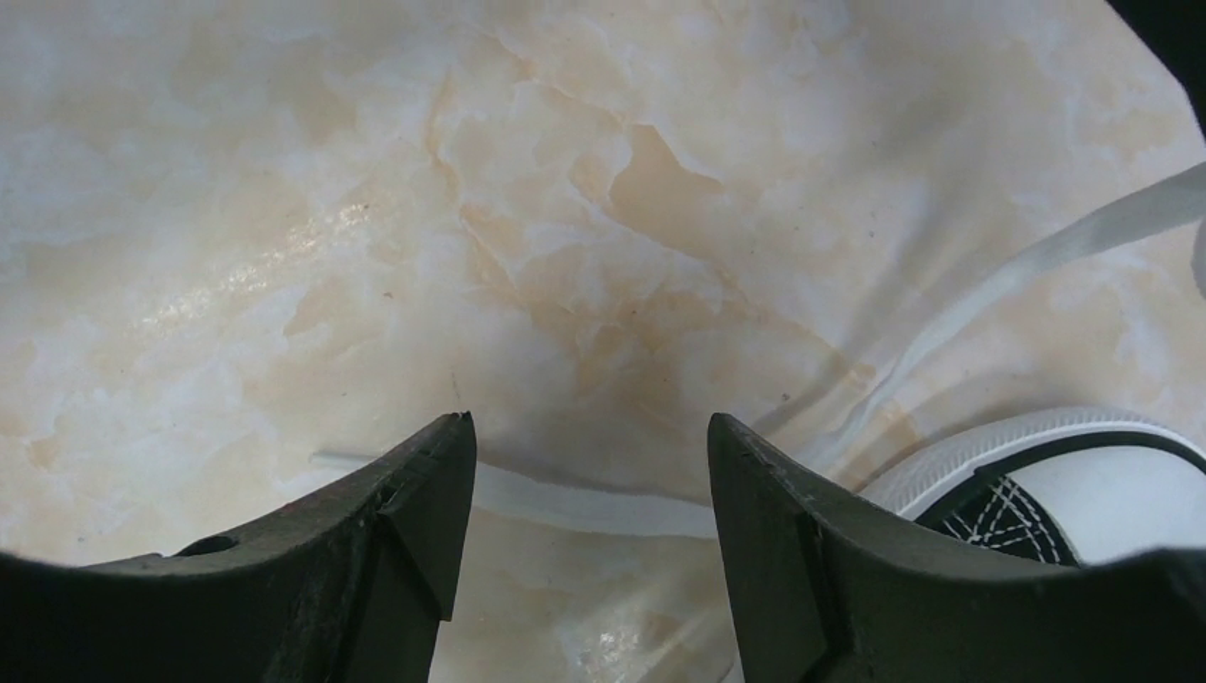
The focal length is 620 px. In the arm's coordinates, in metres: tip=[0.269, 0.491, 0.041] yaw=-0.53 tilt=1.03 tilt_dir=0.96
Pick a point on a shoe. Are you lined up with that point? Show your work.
Shoe: pixel (1065, 487)
Going straight down, the gripper lands at: (577, 431)
Offset right in the picture ≈ 0.114 m
Offset up in the picture ≈ -0.013 m
Picture right, in the arm's axes = (cos(yaw), sin(yaw)) = (cos(-0.53), sin(-0.53)) = (0.863, -0.506)
Picture up, in the arm's axes = (-sin(yaw), cos(yaw)) = (0.506, 0.863)
Move = offset right × picture right + offset up × picture up = 0.114 × (0.863, -0.506) + (-0.013) × (0.506, 0.863) = (0.092, -0.069) m
Goal = tip + move = (0.269, 0.491) + (0.092, -0.069) = (0.361, 0.422) m
Distance to move = √(0.092² + (-0.069)²) = 0.115 m
Lined up (within 0.02 m)? 0.115 ≥ 0.02, so no
